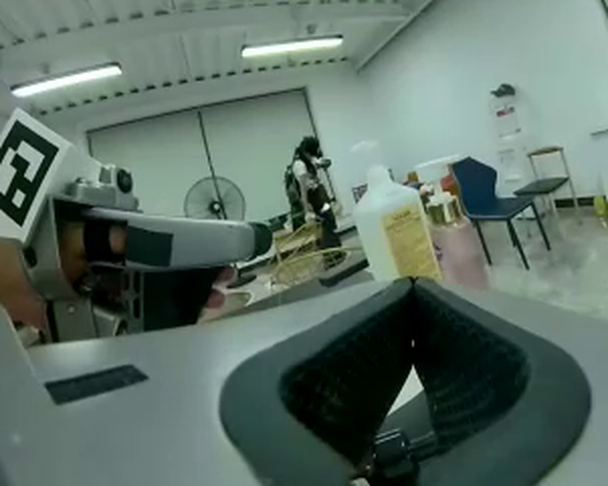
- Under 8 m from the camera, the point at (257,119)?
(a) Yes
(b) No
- a
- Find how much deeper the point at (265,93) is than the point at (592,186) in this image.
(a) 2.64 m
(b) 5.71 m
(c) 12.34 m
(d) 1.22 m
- a
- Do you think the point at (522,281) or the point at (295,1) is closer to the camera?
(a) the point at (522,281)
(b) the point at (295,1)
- a
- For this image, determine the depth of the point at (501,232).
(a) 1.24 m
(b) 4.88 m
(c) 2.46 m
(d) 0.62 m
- c
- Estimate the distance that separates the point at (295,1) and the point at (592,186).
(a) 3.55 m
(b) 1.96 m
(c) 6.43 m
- a
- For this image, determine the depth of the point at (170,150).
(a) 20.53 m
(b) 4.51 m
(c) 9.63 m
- b
